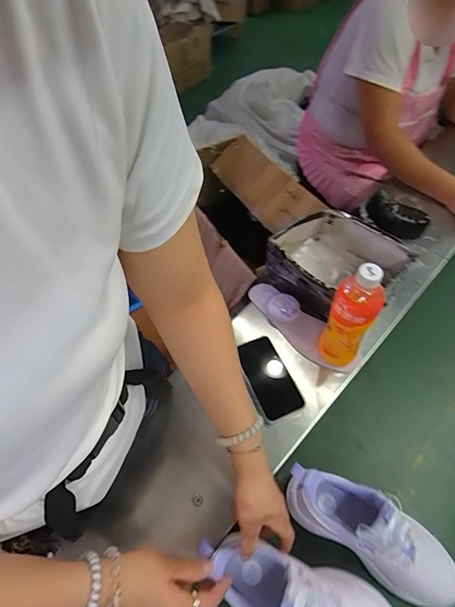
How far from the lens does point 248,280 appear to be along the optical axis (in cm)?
88.3

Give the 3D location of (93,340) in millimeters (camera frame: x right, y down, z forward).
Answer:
(-85, 23, 228)

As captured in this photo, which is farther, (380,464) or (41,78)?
(380,464)

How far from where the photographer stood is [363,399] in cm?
62.5

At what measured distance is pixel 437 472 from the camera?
0.556 m

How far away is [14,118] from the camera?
0.152 metres

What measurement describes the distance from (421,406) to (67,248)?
2.078 ft

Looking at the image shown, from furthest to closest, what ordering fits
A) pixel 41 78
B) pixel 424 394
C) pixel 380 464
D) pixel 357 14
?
pixel 357 14 > pixel 424 394 > pixel 380 464 > pixel 41 78

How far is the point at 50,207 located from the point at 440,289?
3.392ft

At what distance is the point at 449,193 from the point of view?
0.836 metres

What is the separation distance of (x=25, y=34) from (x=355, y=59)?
3.239 feet

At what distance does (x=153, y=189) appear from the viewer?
23.7 cm

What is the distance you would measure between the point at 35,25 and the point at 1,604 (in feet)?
1.356

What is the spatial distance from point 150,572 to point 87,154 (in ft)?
1.314

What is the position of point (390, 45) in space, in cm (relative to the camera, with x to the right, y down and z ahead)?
(37.6, -59.3, 82.5)

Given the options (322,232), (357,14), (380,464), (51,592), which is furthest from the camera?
(357,14)

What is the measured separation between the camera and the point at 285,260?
25.50 inches

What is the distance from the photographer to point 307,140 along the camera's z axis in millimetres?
1131

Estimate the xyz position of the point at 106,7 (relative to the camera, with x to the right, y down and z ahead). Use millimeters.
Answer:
(-53, -128, 155)

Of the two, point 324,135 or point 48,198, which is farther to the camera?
point 324,135

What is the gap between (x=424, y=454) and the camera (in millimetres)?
566

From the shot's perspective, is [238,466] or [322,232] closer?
[238,466]

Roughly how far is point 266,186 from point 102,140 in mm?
1074
